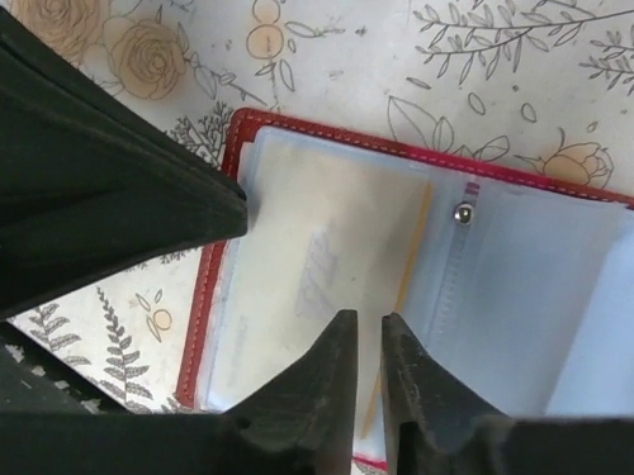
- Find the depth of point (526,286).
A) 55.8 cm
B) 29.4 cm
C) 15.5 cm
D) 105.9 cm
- C
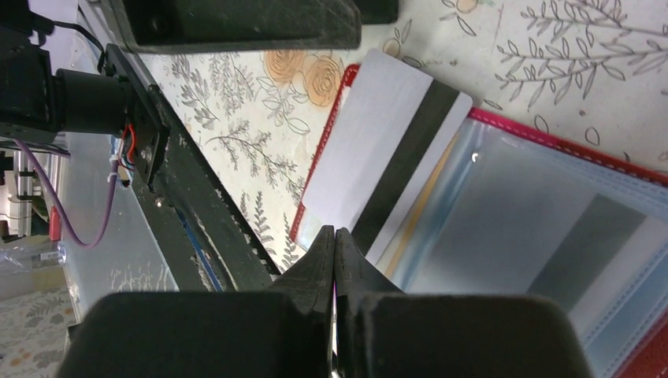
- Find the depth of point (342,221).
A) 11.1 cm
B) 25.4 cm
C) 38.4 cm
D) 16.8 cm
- D
